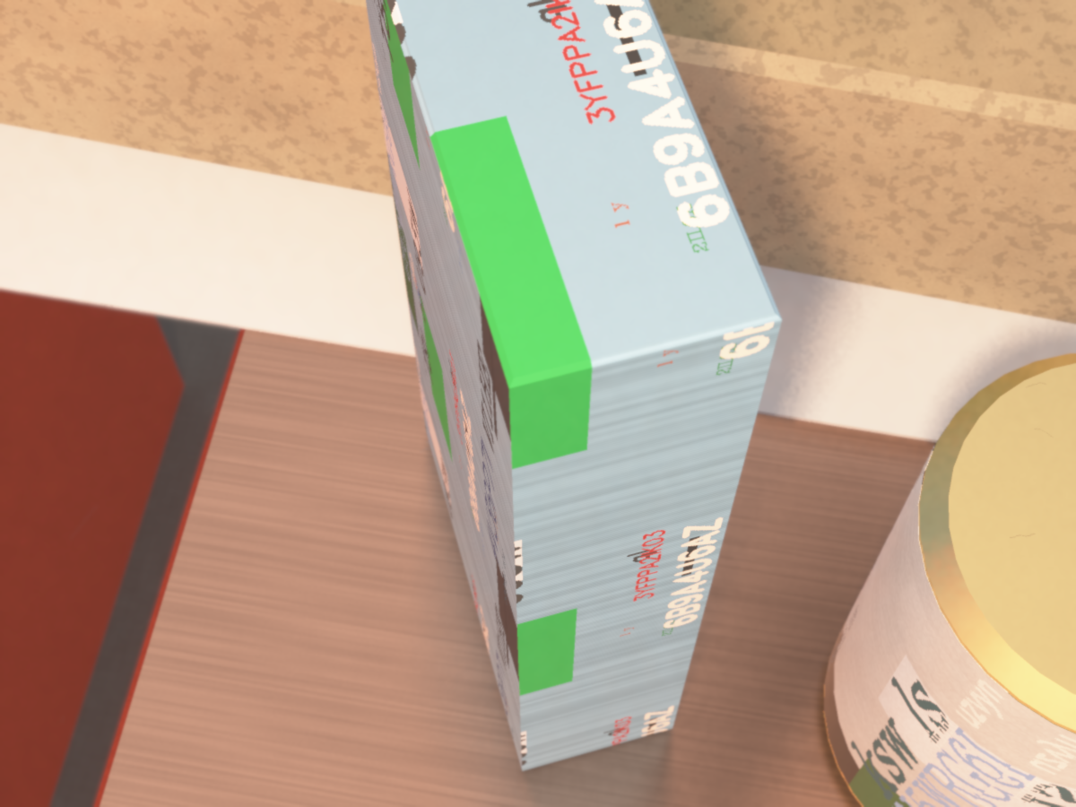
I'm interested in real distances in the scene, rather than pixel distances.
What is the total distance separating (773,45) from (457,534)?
17.7 centimetres

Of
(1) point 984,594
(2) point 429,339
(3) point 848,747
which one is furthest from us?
(3) point 848,747

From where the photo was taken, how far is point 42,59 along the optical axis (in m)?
0.41

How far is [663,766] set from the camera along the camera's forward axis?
356mm

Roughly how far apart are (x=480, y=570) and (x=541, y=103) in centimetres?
13.7

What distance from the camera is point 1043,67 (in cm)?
44.5

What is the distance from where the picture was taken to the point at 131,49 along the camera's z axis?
0.40 meters

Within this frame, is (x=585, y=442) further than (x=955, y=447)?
No

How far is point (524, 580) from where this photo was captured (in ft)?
0.82

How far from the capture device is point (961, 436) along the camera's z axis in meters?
0.27

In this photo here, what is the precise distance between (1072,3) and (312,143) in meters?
0.23

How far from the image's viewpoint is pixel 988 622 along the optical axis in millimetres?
256

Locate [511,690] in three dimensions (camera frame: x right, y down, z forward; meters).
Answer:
(-0.005, 0.059, 0.323)

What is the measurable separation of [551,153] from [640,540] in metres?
0.07

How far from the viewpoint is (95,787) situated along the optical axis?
1.14m

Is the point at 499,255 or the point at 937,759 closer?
the point at 499,255

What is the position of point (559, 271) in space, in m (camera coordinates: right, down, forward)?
(0.003, -0.017, 0.200)
